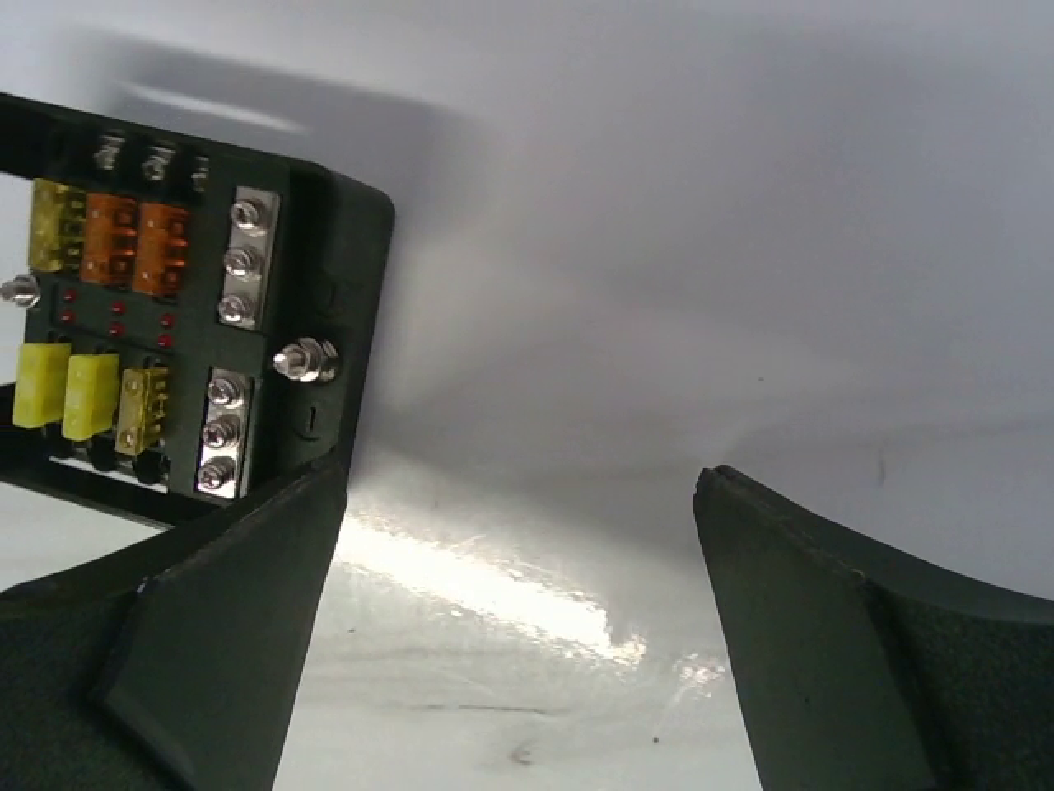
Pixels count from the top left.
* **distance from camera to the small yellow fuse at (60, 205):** 0.141 m
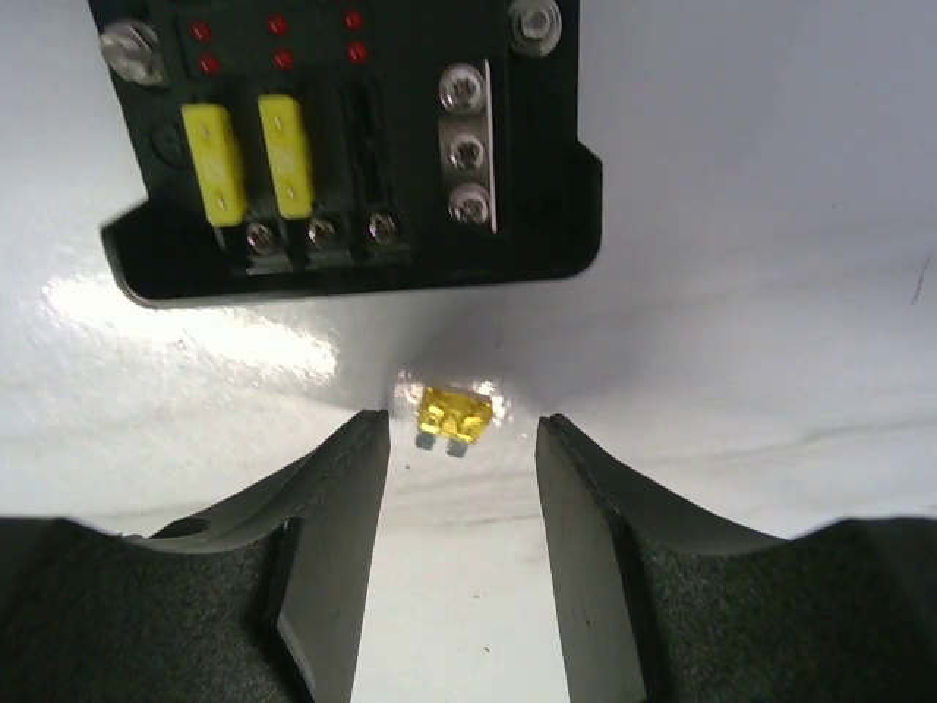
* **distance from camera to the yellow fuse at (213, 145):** 0.094 m
